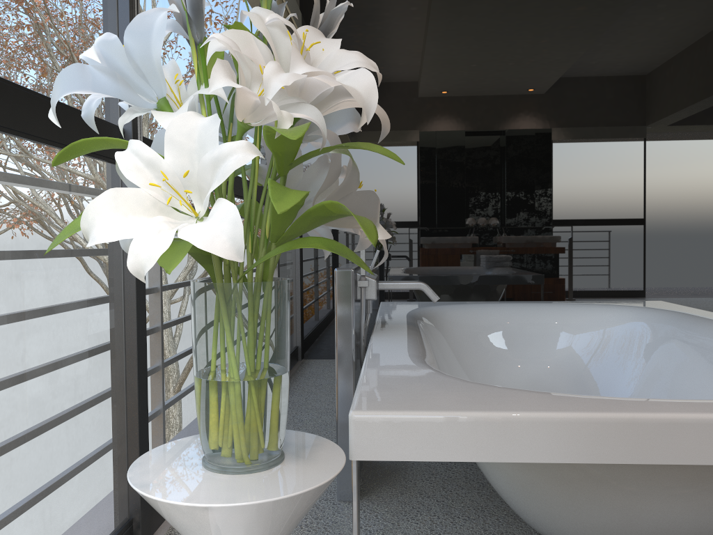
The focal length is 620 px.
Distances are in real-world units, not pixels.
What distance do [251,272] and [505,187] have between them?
3437 mm

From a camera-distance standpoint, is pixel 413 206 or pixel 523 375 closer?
pixel 523 375

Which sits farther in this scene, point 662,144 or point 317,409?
point 662,144

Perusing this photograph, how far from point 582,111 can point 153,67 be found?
12.4 ft

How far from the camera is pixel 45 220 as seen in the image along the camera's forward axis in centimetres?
998

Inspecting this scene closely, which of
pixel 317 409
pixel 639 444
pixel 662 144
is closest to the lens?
pixel 639 444

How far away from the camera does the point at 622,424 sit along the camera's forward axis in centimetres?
102

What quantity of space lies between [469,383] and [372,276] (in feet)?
2.68

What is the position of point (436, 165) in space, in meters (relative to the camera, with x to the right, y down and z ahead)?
(0.53, -0.64, 4.12)

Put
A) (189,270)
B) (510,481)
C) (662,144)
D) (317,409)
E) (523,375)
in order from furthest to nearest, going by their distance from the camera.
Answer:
(189,270) > (662,144) > (317,409) > (523,375) > (510,481)

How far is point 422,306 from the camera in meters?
2.77

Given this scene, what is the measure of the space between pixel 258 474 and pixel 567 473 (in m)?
0.75

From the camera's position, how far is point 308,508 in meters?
0.84

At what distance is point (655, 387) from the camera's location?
7.62ft

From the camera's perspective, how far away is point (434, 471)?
7.00 ft

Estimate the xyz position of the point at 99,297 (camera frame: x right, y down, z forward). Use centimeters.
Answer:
(-139, 20, 335)

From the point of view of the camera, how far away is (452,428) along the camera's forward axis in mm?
1038

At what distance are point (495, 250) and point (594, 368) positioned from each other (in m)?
1.58

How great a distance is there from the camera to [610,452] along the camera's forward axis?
3.35 feet

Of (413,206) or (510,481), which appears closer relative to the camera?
(510,481)

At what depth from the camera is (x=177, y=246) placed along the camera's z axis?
75cm

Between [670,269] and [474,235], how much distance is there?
129 centimetres

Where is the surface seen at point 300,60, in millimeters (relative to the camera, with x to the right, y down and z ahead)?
(-69, -246, 755)
